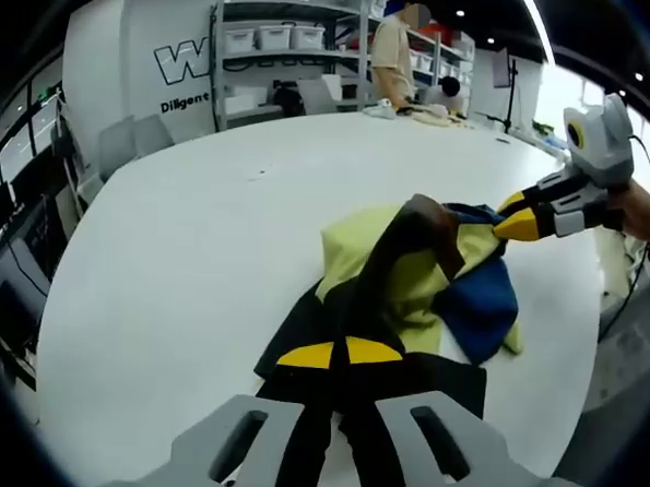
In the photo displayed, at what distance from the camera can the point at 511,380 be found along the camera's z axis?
116 mm

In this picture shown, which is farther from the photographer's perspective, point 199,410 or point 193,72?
point 193,72

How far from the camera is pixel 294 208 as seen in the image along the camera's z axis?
1.034 ft

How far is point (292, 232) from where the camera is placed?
272 mm

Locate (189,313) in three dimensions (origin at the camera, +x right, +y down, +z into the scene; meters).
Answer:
(-0.125, 0.065, 0.180)

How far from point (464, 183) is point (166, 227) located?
0.536 m

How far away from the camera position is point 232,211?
12.30 inches

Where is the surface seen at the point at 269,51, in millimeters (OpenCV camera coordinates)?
(-500, -1608, 1420)

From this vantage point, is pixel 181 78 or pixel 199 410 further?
pixel 181 78

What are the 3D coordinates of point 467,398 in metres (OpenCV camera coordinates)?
(0.097, 0.110, 0.112)

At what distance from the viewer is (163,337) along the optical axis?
0.517 ft

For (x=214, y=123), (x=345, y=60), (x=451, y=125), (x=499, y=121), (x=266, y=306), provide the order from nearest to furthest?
(x=266, y=306) < (x=451, y=125) < (x=499, y=121) < (x=214, y=123) < (x=345, y=60)

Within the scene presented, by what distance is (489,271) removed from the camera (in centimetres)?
17.9

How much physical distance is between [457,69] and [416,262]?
457.9cm

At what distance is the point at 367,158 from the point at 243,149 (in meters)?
0.334

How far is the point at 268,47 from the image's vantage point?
1.413 metres

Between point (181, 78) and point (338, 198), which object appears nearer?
point (338, 198)

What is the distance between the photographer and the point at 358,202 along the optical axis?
1.066 ft

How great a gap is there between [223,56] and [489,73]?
4729 millimetres

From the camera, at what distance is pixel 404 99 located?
44.63 inches

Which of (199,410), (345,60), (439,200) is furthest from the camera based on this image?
(345,60)

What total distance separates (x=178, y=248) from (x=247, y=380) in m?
0.193

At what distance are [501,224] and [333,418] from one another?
0.709 feet
